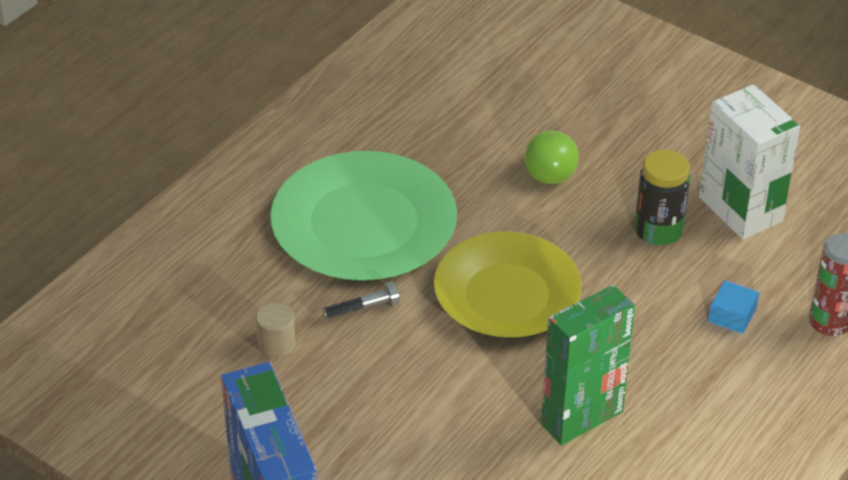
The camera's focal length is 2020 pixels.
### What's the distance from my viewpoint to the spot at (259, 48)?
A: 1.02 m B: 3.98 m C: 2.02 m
B

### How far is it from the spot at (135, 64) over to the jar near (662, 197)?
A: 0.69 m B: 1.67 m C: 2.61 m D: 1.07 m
B

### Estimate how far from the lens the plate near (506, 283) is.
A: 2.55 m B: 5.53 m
A

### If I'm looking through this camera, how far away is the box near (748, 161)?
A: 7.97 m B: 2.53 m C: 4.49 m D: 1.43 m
B

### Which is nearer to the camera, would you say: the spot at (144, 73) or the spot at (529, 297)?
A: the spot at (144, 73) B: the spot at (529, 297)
B

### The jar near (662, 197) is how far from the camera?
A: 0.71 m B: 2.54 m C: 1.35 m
B

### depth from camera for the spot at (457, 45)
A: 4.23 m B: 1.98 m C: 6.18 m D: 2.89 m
D

